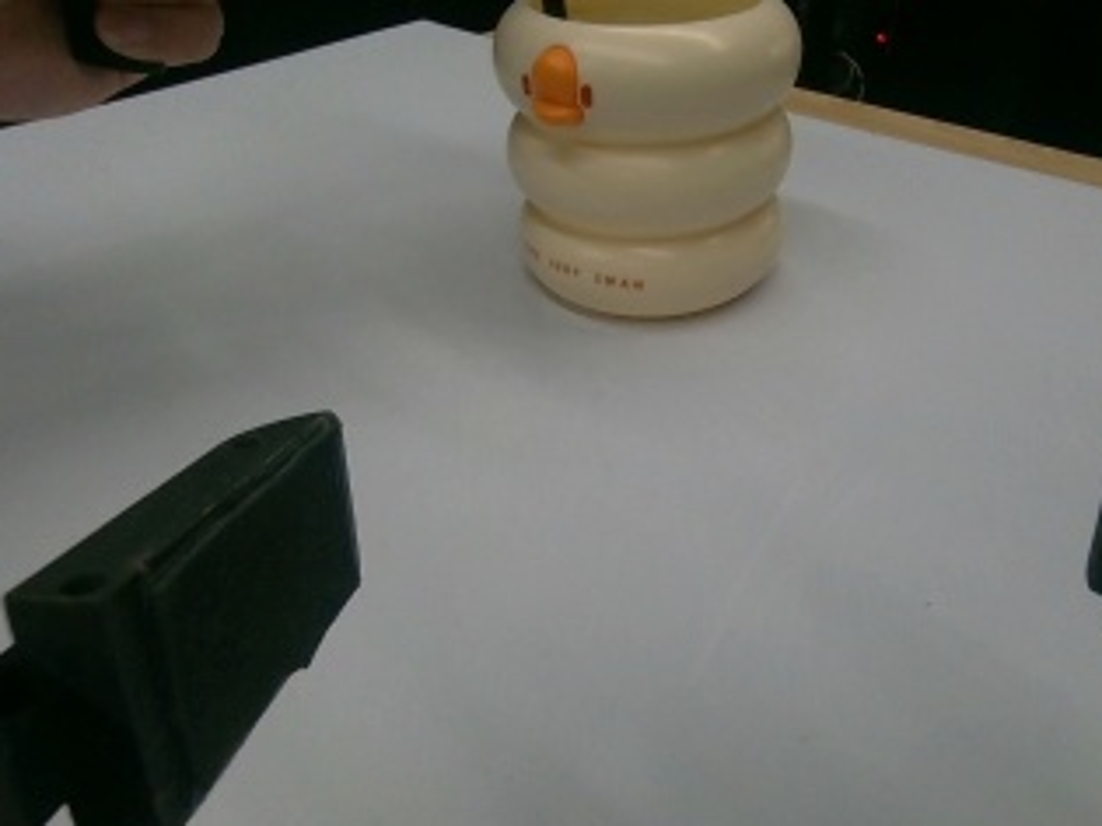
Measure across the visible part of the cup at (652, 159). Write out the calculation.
Actual size ≈ 9.5 cm
Edges: (509, 159), (788, 159)
Size in the image = 788 − 509 = 279 px
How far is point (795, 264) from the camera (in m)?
0.309
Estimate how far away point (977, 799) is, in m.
0.149
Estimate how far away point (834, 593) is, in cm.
18.7
